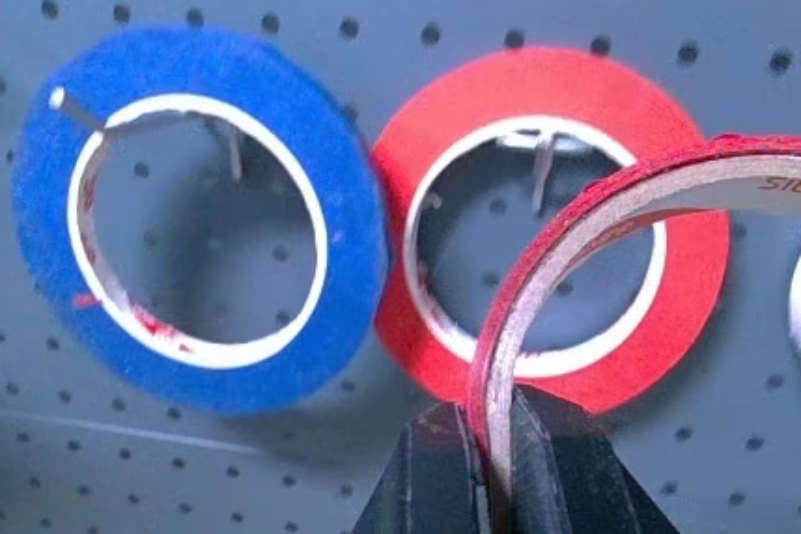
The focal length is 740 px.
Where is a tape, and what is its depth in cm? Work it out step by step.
Position in the image: (148, 73)
Endpoints: (88, 52), (319, 386)
Apparent size = sqrt((319 - 88)^2 + (386 - 52)^2) = 406 px
True size ≈ 11.2 cm
Depth = focal length * true size / apparent size = 740 * 11.2 / 406 = 20.4 cm
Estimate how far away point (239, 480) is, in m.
0.31
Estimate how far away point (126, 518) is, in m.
0.33
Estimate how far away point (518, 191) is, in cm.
22.8
